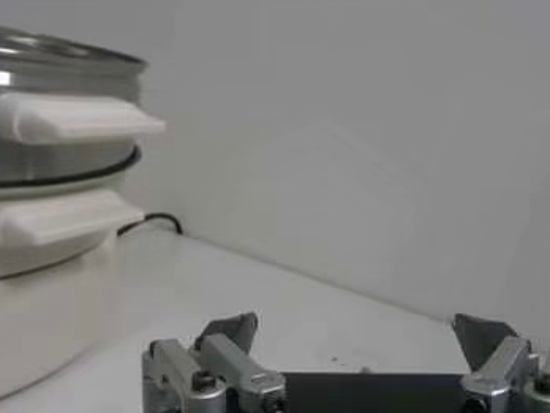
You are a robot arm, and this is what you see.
Depth reading at the point at column 497, row 268 (cm)? Answer in a sentence. In camera coordinates, the point at column 497, row 268 has a depth of 52.6 cm.
Checking: how far is the point at column 538, row 144 from my camera right now (cm)? Answer in a sentence. The point at column 538, row 144 sits 48.5 cm from the camera.
Estimate depth: the point at column 62, row 43. Use cm. Answer in a sentence. The camera is separated from the point at column 62, row 43 by 49.4 cm.
does the point at column 544, row 79 sit closer to the lens than the point at column 304, row 133 does yes
distance camera the point at column 362, row 339
Use cm. Answer in a sentence. In this image, the depth of the point at column 362, row 339 is roughly 50.0 cm.
